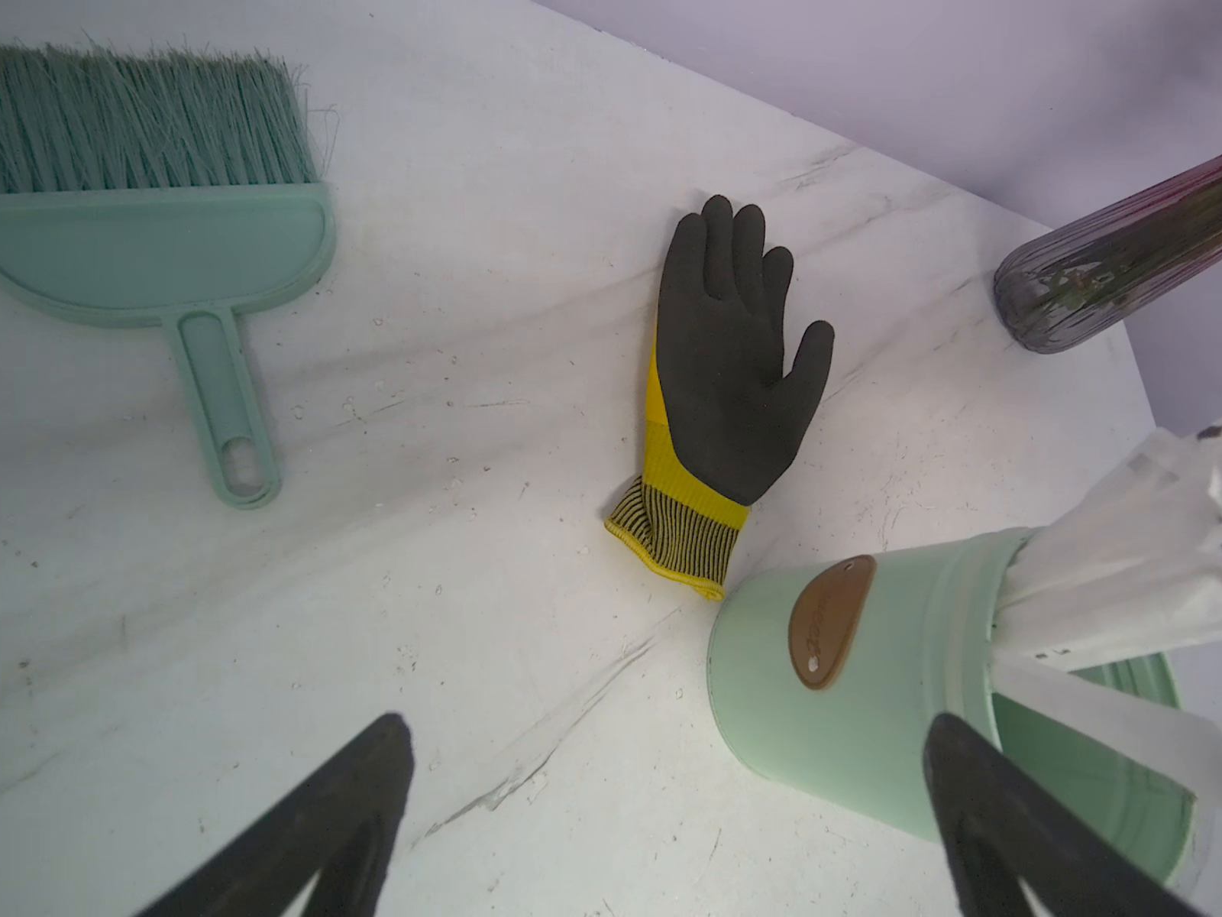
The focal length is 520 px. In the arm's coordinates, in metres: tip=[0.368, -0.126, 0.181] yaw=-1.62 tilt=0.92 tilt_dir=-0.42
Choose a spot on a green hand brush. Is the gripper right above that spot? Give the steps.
Green hand brush: pixel (143, 199)
Going straight down, the gripper lands at: (519, 697)
Offset right in the image ≈ -0.171 m
Offset up in the image ≈ 0.179 m
Image right, in the arm's axes = (cos(yaw), sin(yaw)) = (cos(-1.62), sin(-1.62)) = (-0.049, -0.999)
Image up, in the arm's axes = (-sin(yaw), cos(yaw)) = (0.999, -0.049)
Move = offset right × image right + offset up × image up = -0.171 × (-0.049, -0.999) + 0.179 × (0.999, -0.049) = (0.187, 0.162) m
Target = tip + move = (0.368, -0.126) + (0.187, 0.162) = (0.555, 0.036) m
Length of the move = √(0.187² + 0.162²) = 0.247 m
Lined up (within 0.02 m)? 0.247 ≥ 0.02, so no
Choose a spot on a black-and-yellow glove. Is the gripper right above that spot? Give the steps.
Black-and-yellow glove: pixel (728, 415)
Going straight down, the gripper lands at: (519, 697)
Offset right in the image ≈ 0.101 m
Offset up in the image ≈ 0.139 m
Image right, in the arm's axes = (cos(yaw), sin(yaw)) = (cos(-1.62), sin(-1.62)) = (-0.049, -0.999)
Image up, in the arm's axes = (-sin(yaw), cos(yaw)) = (0.999, -0.049)
Move = offset right × image right + offset up × image up = 0.101 × (-0.049, -0.999) + 0.139 × (0.999, -0.049) = (0.134, -0.108) m
Target = tip + move = (0.368, -0.126) + (0.134, -0.108) = (0.502, -0.234) m
Length of the move = √(0.134² + (-0.108)²) = 0.172 m
Lined up (within 0.02 m)? 0.172 ≥ 0.02, so no
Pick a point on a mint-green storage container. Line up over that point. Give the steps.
Mint-green storage container: pixel (835, 740)
Going straight down, the gripper lands at: (519, 697)
Offset right in the image ≈ 0.101 m
Offset up in the image ≈ -0.012 m
Image right, in the arm's axes = (cos(yaw), sin(yaw)) = (cos(-1.62), sin(-1.62)) = (-0.049, -0.999)
Image up, in the arm's axes = (-sin(yaw), cos(yaw)) = (0.999, -0.049)
Move = offset right × image right + offset up × image up = 0.101 × (-0.049, -0.999) + (-0.012) × (0.999, -0.049) = (-0.017, -0.100) m
Target = tip + move = (0.368, -0.126) + (-0.017, -0.100) = (0.351, -0.226) m
Length of the move = √((-0.017)² + (-0.100)²) = 0.101 m
Lined up to begin with (within 0.02 m)? 0.101 ≥ 0.02, so no
